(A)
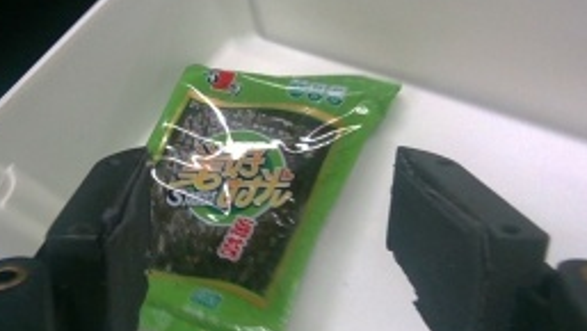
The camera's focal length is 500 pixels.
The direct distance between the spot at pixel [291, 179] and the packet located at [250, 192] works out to 0.019 meters.
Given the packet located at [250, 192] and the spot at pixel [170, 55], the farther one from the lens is the spot at pixel [170, 55].
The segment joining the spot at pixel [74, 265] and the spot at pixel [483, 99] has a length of 0.215 meters.
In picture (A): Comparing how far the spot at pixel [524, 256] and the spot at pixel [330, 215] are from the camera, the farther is the spot at pixel [330, 215].
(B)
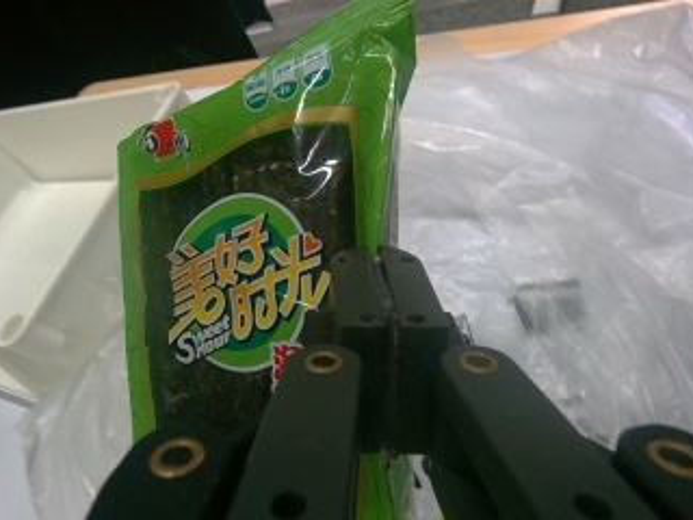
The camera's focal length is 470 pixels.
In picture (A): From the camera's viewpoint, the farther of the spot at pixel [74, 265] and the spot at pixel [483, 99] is the spot at pixel [483, 99].
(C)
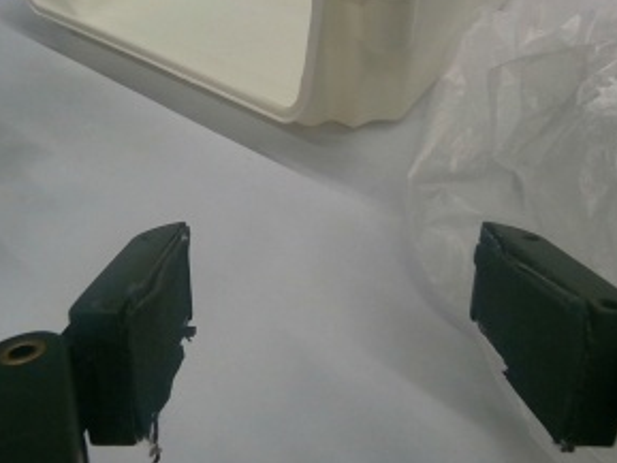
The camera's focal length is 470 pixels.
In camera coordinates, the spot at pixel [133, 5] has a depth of 0.323 meters.
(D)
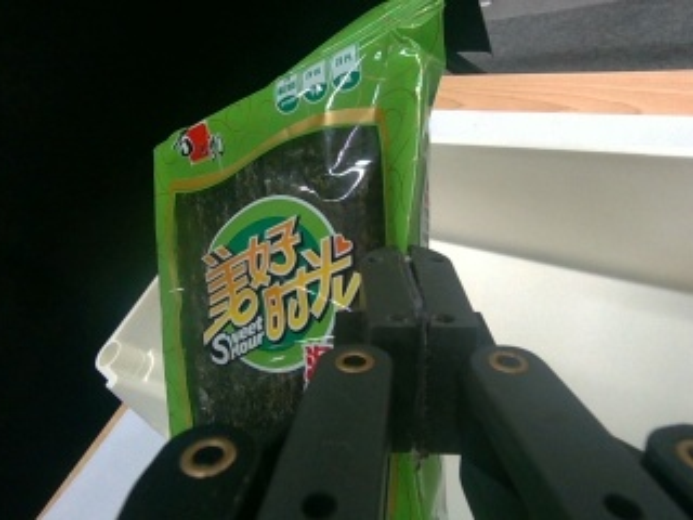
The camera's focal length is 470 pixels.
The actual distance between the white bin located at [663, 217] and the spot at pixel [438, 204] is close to 0.120 meters.
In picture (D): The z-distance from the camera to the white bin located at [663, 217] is 0.193 meters.
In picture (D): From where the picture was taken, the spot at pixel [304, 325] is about 0.134 meters away.
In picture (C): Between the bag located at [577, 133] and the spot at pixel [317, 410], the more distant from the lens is the spot at pixel [317, 410].
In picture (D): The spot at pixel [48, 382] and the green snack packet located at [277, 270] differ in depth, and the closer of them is the green snack packet located at [277, 270].
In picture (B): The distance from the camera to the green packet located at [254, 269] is 0.142 meters.
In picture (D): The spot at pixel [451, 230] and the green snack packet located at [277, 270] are 0.176 meters apart.
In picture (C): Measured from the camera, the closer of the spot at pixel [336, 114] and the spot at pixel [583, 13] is the spot at pixel [583, 13].
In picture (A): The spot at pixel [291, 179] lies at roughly 0.221 meters from the camera.
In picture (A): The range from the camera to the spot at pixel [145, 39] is 0.251 meters.
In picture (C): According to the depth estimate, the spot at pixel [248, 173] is 0.224 meters from the camera.
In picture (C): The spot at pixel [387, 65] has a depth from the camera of 0.186 meters.
